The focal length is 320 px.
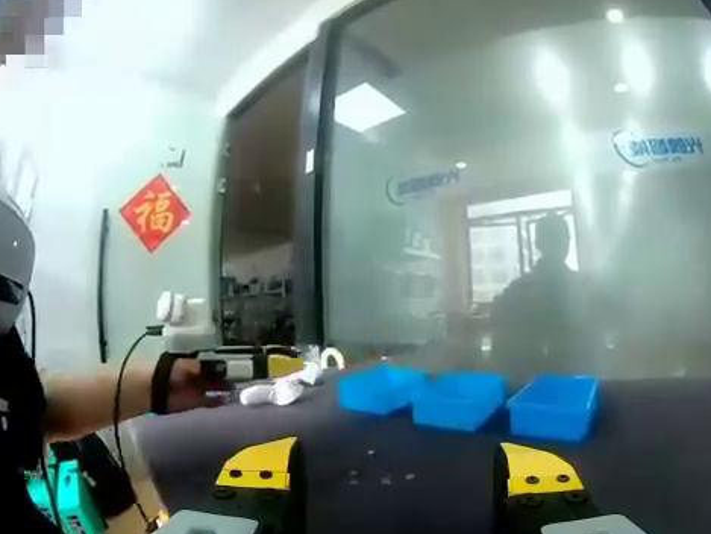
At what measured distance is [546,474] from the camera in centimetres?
6.6

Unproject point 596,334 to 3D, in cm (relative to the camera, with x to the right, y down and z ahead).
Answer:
(51.3, 13.8, 53.6)

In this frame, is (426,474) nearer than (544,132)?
Yes

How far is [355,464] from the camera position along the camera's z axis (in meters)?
0.33

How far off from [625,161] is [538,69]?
1.126 ft

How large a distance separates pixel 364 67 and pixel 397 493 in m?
1.27

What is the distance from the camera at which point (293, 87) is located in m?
1.45

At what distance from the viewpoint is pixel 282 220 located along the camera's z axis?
1408mm

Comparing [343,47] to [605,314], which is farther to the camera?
[343,47]

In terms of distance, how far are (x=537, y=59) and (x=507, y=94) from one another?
0.15 meters

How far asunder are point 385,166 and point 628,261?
0.72m

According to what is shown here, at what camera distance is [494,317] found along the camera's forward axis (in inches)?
27.74

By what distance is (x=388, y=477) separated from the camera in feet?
0.97

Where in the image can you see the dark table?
[692, 498]

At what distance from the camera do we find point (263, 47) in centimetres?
152.2

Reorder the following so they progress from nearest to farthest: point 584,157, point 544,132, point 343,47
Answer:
point 584,157 → point 544,132 → point 343,47

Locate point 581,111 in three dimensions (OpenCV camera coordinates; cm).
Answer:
(52.0, -39.6, 56.6)

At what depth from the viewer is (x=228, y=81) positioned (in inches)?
69.33
